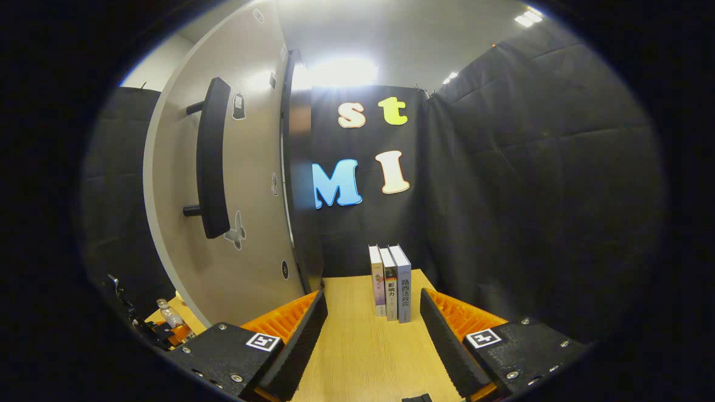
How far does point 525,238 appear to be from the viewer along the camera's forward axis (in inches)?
18.63

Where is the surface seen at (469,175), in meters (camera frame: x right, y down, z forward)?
(0.506, -0.135, 0.784)

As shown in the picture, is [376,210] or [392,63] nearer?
[376,210]

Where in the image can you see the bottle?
(170, 315)

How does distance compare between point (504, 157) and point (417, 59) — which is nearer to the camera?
point (504, 157)

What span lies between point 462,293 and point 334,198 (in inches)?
34.00

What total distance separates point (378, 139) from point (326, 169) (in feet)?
1.232

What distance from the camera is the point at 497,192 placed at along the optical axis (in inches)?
24.29

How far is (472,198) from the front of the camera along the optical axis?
0.754 meters

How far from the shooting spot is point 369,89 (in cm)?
120.4

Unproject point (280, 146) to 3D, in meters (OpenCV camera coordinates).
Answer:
(-0.168, -0.133, 0.385)

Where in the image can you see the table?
(358, 359)

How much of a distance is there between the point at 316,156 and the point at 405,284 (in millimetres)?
926

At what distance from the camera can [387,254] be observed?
0.511 metres

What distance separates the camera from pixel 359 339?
1.314 feet

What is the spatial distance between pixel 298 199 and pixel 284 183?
0.065 m

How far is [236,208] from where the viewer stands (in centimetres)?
20.6

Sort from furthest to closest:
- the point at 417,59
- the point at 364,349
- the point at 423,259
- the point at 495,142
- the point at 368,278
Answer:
the point at 417,59
the point at 423,259
the point at 368,278
the point at 495,142
the point at 364,349

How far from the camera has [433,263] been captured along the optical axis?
3.131ft
